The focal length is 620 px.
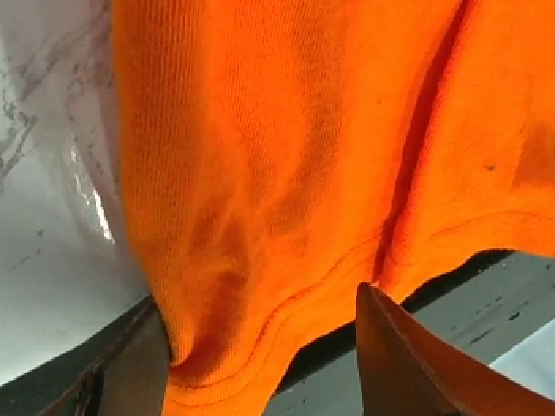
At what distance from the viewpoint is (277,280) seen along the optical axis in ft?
0.503

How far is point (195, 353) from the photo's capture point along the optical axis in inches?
5.93

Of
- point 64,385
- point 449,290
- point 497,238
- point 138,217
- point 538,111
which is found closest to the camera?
point 64,385

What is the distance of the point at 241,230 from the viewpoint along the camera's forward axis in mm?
134

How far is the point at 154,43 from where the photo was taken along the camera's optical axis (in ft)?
0.310

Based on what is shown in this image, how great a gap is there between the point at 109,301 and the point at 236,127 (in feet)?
0.166

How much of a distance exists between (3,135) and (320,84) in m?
0.060

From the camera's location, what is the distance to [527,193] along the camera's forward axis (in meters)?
0.200

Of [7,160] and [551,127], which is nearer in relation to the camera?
[7,160]

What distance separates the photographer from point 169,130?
0.105 m

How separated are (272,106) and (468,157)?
0.072 metres

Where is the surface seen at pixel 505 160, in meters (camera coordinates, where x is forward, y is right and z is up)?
(0.181, 0.066, 0.014)

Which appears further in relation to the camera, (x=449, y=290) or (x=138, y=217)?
(x=449, y=290)

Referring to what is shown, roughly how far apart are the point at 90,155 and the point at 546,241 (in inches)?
6.56

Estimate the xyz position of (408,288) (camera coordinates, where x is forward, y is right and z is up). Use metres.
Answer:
(0.200, 0.042, -0.026)

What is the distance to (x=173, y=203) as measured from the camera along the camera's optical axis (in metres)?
0.116

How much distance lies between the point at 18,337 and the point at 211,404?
0.057 metres

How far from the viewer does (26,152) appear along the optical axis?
0.333ft

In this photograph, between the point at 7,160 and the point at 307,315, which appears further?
the point at 307,315

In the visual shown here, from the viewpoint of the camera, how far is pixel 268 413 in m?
0.224

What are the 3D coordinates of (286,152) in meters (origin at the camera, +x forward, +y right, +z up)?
(0.131, 0.002, 0.012)

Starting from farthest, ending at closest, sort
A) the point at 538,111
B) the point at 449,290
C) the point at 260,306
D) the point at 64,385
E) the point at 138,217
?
1. the point at 449,290
2. the point at 538,111
3. the point at 260,306
4. the point at 138,217
5. the point at 64,385

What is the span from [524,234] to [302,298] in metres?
0.090
